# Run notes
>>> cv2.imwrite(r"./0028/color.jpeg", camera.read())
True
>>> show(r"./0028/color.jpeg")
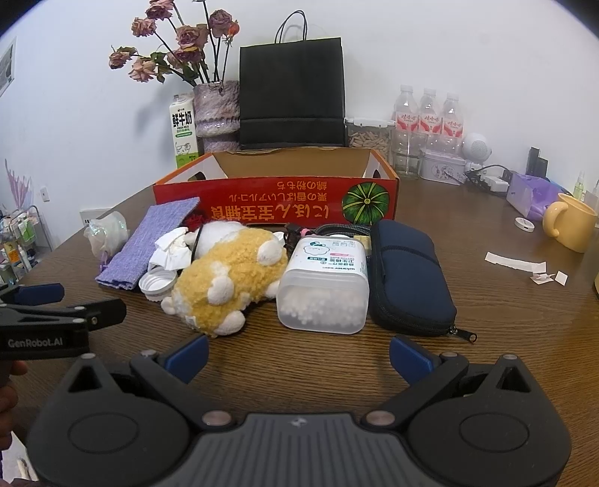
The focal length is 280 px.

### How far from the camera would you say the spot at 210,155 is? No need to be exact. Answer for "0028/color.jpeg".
52 cm

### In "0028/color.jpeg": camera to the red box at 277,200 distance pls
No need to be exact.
34 cm

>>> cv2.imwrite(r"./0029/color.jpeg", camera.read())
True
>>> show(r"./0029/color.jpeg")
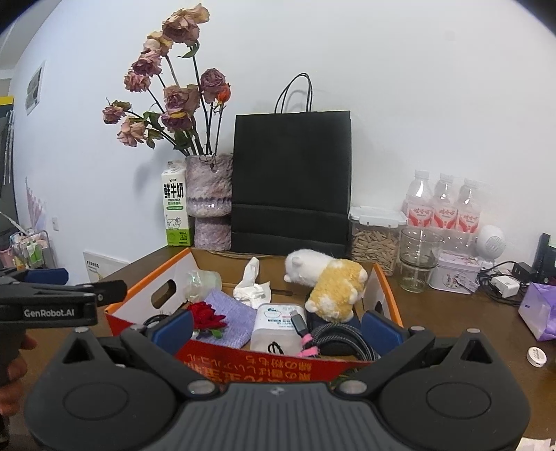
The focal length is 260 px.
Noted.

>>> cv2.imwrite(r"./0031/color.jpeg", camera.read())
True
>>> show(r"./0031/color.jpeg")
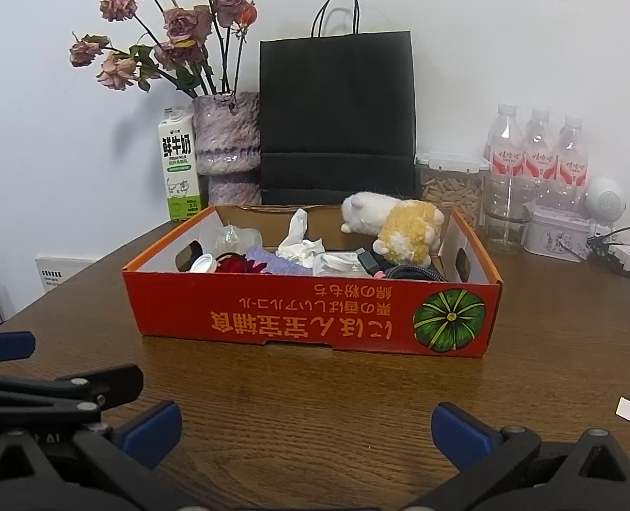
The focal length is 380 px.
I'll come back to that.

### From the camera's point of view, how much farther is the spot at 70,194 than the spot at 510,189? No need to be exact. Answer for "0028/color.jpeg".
55 cm

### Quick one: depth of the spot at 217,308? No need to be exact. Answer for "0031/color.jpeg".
32 cm

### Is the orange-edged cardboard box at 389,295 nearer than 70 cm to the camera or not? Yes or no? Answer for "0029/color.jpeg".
yes

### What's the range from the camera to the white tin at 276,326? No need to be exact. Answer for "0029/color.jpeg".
29 cm

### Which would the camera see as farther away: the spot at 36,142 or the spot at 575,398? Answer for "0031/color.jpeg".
the spot at 36,142

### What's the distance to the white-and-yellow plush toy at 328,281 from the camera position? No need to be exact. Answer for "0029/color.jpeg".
32 cm

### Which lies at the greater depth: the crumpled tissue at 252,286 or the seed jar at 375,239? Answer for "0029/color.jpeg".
the seed jar

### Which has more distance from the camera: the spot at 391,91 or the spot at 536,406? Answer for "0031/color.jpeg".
the spot at 391,91

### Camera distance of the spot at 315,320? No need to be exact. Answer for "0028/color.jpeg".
20 cm

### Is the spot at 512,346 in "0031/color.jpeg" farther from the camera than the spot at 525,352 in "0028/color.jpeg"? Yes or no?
yes

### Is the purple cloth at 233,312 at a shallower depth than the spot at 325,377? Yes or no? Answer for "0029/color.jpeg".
no

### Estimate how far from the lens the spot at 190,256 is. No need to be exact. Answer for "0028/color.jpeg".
25 cm

